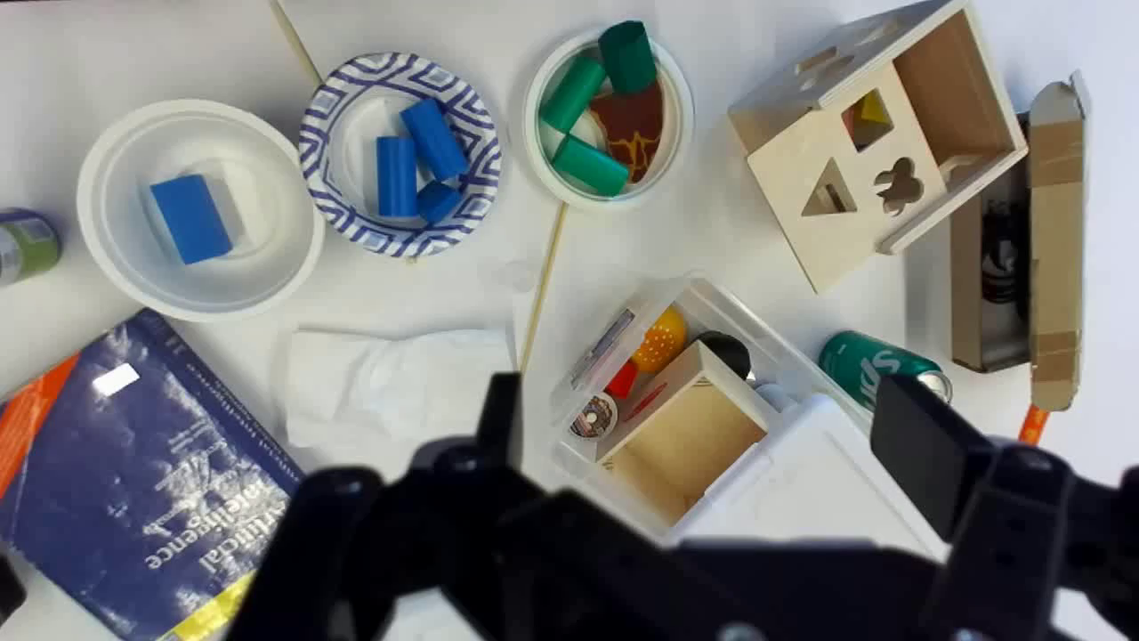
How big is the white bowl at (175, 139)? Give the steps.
True span ~ 15.5 cm
Edge pixels: (155, 103), (237, 316)
Span in the image = sqrt((237 - 155)**2 + (316 - 103)**2) = 228 px
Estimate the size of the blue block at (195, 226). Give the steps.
True span ~ 6.1 cm
Edge pixels: (175, 179), (209, 258)
Span in the image = sqrt((209 - 175)**2 + (258 - 179)**2) = 86 px
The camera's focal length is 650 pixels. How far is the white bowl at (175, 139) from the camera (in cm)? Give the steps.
Distance from the camera = focal length * true span / span in the image = 650 * 15.5 / 228 = 44.2 cm
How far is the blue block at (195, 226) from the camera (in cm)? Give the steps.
Distance from the camera = focal length * true span / span in the image = 650 * 6.1 / 86 = 46.1 cm
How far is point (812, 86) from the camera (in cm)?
51.2
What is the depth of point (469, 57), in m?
0.538
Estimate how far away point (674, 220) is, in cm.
61.8
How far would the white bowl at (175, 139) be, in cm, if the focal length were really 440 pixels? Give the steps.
Distance from the camera = focal length * true span / span in the image = 440 * 15.5 / 228 = 29.9 cm
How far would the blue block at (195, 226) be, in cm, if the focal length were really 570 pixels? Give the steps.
Distance from the camera = focal length * true span / span in the image = 570 * 6.1 / 86 = 40.4 cm
